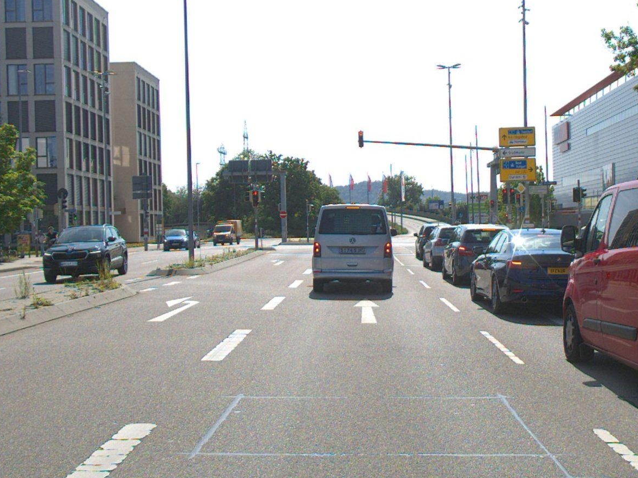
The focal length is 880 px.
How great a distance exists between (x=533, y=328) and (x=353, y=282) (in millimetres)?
7089

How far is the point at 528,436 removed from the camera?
6.41 meters

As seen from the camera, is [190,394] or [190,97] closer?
[190,394]

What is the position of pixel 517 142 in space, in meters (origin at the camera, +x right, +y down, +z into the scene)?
(10.88, -5.03, 47.56)

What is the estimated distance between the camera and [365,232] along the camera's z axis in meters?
19.5

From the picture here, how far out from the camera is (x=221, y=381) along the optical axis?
8.61m

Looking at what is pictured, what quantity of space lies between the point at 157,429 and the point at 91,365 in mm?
3201

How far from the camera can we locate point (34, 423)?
6848 millimetres

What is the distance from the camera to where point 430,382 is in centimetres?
852

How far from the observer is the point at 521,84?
48883mm

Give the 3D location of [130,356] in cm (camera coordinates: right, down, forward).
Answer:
(-216, 129, 1028)

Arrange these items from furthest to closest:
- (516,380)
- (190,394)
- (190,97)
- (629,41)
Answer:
1. (190,97)
2. (629,41)
3. (516,380)
4. (190,394)

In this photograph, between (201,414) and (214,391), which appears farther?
(214,391)

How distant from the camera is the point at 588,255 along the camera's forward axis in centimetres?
938

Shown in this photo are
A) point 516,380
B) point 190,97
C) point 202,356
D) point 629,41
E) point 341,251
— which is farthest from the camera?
point 190,97

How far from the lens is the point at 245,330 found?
41.4ft

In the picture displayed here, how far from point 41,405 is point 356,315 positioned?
7948 mm

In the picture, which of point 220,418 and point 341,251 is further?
point 341,251

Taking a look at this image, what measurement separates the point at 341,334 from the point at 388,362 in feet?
8.26

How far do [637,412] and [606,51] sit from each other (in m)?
22.1

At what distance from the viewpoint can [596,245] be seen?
9111 millimetres

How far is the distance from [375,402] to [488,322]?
6.62m

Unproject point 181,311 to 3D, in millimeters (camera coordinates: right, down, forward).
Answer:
(-2391, 1201, 15484)
